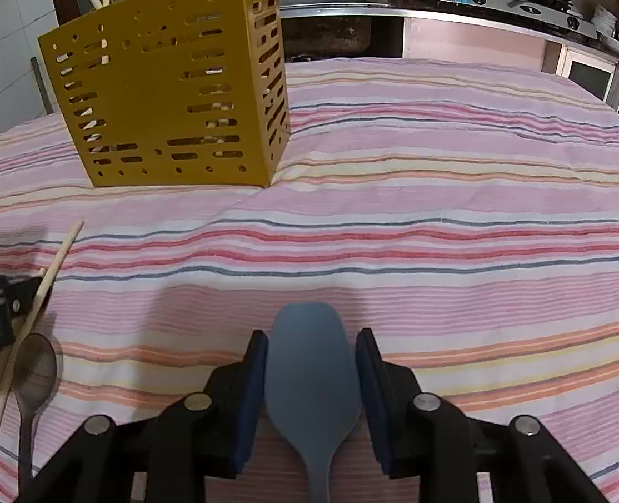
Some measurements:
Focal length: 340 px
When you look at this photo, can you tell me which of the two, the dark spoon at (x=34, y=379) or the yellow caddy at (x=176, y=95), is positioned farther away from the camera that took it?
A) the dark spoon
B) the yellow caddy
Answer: B
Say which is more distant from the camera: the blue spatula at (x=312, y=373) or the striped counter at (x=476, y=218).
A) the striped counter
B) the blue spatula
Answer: A
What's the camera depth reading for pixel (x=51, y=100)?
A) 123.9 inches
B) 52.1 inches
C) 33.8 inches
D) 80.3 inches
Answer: B
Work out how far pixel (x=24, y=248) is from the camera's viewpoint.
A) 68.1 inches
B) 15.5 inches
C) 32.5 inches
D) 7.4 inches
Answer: D
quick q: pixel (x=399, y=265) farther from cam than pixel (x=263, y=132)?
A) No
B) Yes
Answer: A
